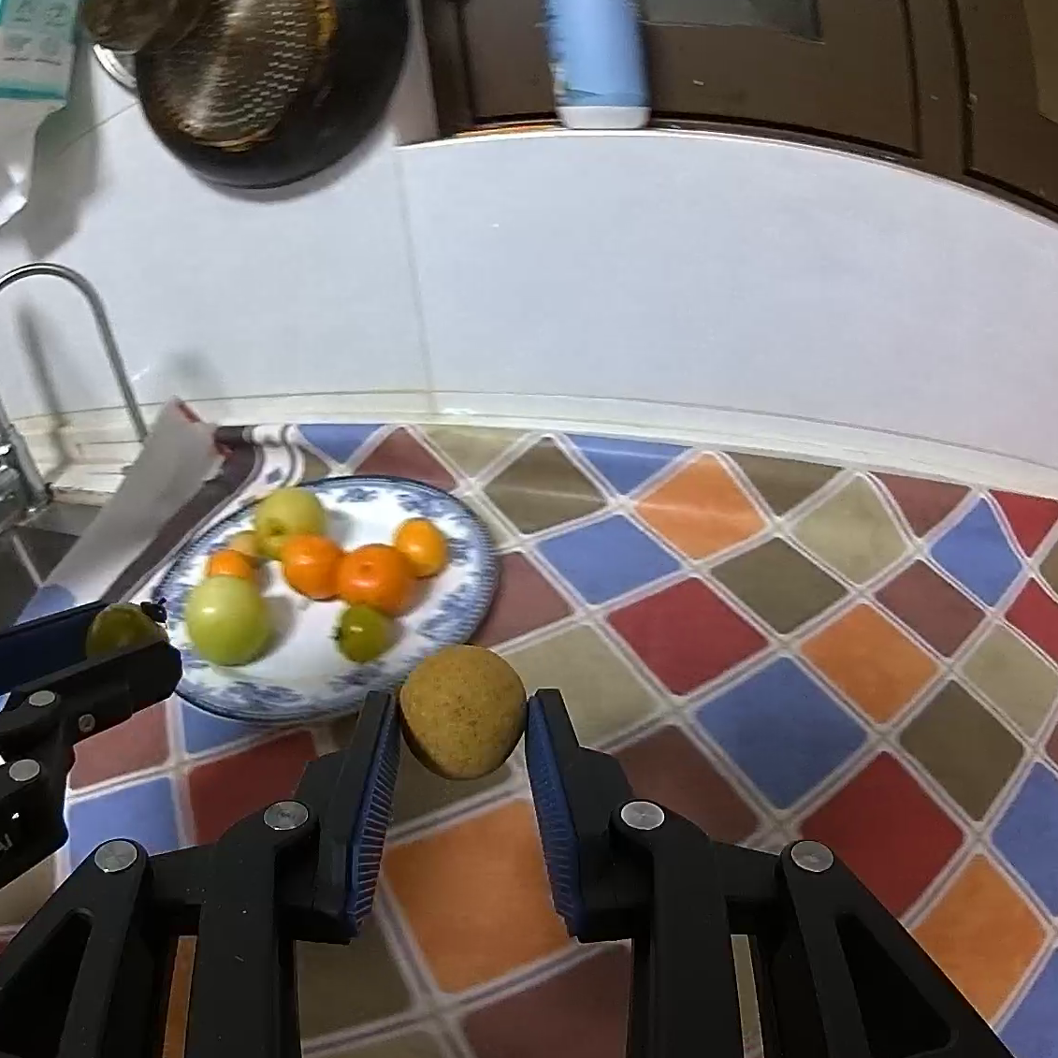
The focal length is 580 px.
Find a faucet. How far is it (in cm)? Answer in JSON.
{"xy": [14, 475], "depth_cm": 50.3}
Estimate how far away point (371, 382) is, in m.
0.43
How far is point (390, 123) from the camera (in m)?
0.30
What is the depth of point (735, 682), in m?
0.26
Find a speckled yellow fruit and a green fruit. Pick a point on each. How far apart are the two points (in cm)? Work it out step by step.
Speckled yellow fruit: at (461, 699), depth ≈ 11.3 cm
Green fruit: at (227, 618), depth ≈ 28.3 cm
Offset across the image ≈ 12.3 cm
Depth offset = 28.3 - 11.3 = 17.0 cm
Straight-line distance = √(offset across the image² + depth offset²) = √(12.3² + 17.0²) = 21.0 cm
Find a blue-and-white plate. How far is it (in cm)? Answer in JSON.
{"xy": [300, 682], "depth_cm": 27.9}
